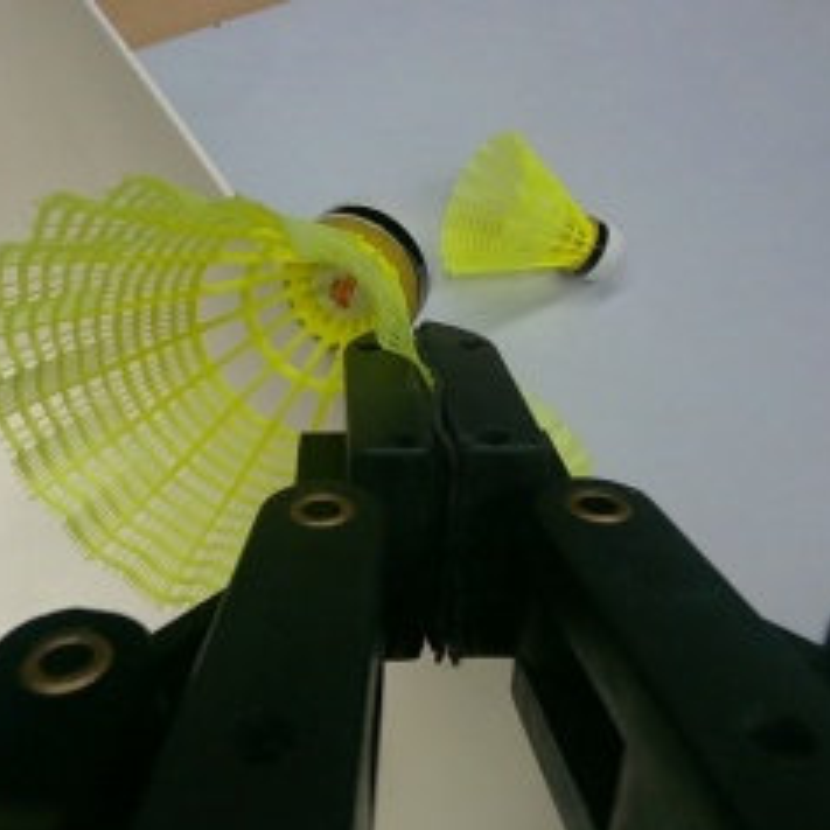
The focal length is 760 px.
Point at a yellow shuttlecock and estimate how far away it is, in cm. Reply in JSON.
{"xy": [516, 225], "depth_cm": 31.7}
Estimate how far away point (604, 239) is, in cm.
34.3
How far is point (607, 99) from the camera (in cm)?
42.3
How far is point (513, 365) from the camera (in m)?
0.34
